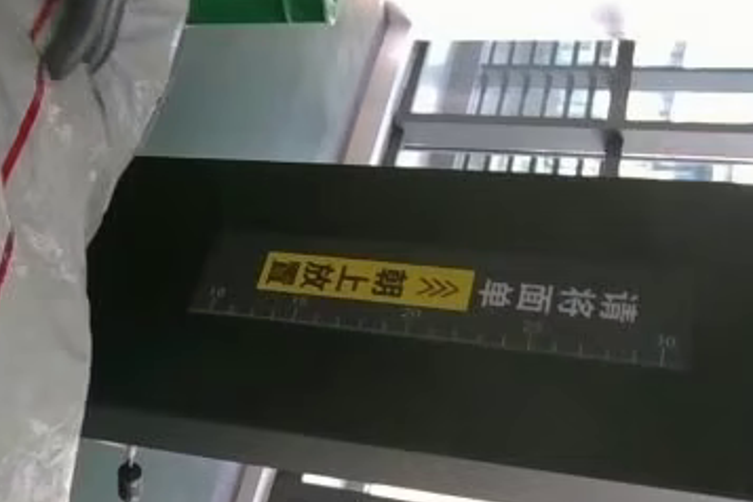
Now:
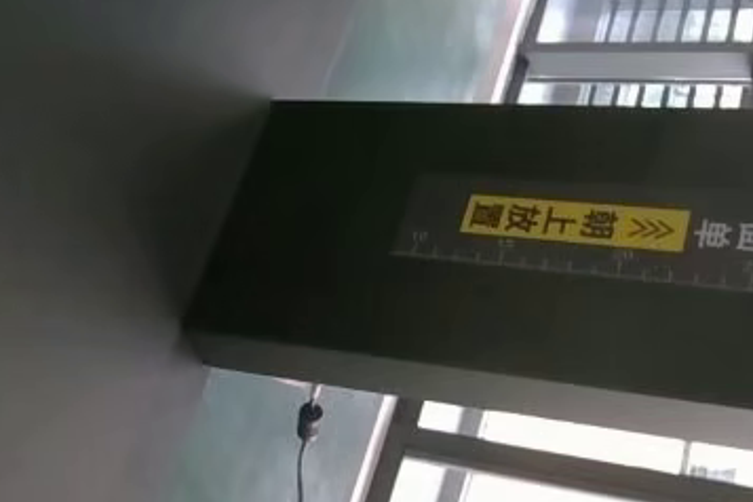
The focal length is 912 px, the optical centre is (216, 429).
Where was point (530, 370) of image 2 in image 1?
[322, 429]
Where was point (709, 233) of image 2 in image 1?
[492, 292]
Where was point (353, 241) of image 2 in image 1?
[155, 298]
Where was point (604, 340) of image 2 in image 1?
[393, 399]
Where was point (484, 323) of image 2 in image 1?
[279, 382]
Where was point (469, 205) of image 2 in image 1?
[267, 262]
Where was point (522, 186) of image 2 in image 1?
[318, 244]
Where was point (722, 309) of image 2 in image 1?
[504, 367]
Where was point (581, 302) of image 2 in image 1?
[372, 360]
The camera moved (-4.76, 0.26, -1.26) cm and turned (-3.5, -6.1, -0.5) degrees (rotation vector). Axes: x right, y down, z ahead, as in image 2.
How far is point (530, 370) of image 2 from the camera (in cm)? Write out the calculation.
In image 1: (322, 429)
Lens distortion: small
With the camera's turn undone = (322, 429) rotated by (3.5, 6.1, 0.5) degrees = (423, 374)
Parallax in x = 423 − 530 = -107 px
Pixels from centre = 423 − 216 = 207 px
Depth = (focal length × move right − pixels from centre × move ahead) / parallax = (912 × (-4.76) − 207 × (-1.26)) / (-107) = (-4341.12 − (-260.82)) / (-107) = -4080.3 / (-107) = 38.1 cm
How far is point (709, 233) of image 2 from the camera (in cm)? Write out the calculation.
In image 1: (492, 292)
Lens distortion: small
With the camera's turn undone = (492, 292) rotated by (3.5, 6.1, 0.5) degrees = (607, 231)
Parallax in x = 607 − 709 = -102 px
Pixels from centre = 607 − 216 = 391 px
Depth = (focal length × move right − pixels from centre × move ahead) / parallax = (912 × (-4.76) − 391 × (-1.26)) / (-102) = (-4341.12 − (-492.66)) / (-102) = -3848.46 / (-102) = 37.7 cm
